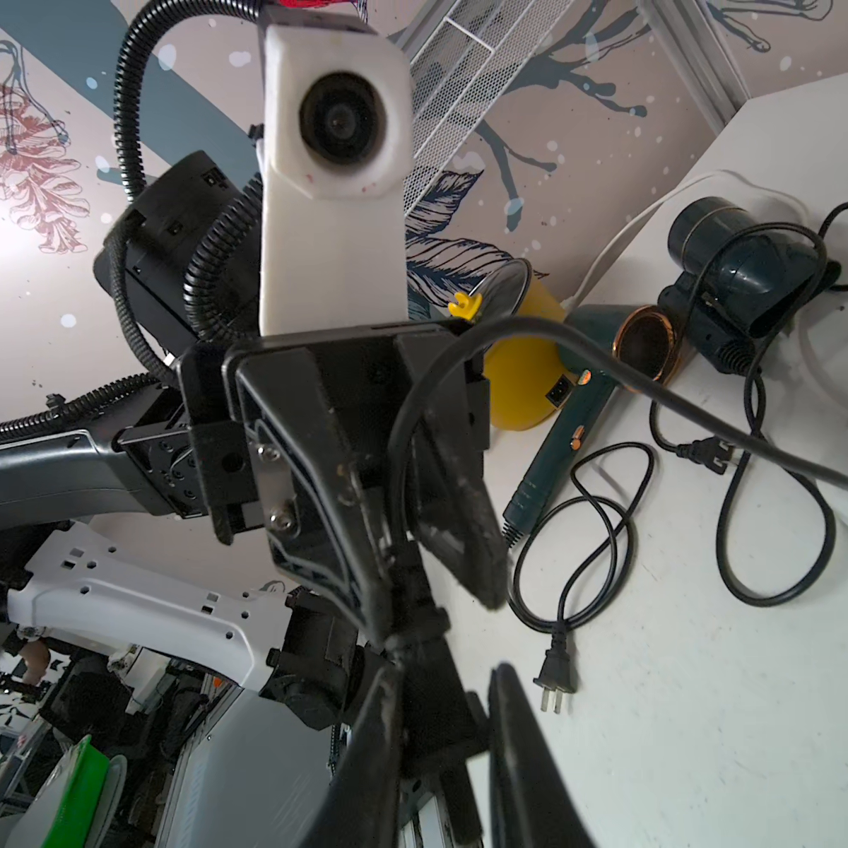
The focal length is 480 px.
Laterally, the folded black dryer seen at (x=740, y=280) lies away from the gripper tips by 24 cm right.
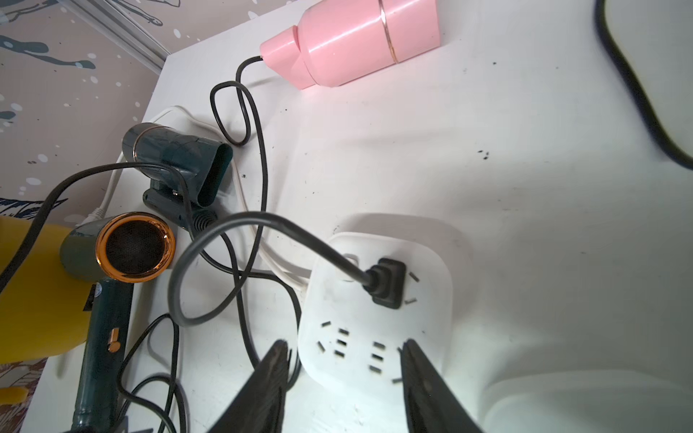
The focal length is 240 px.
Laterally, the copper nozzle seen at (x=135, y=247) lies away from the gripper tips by 25 cm left.
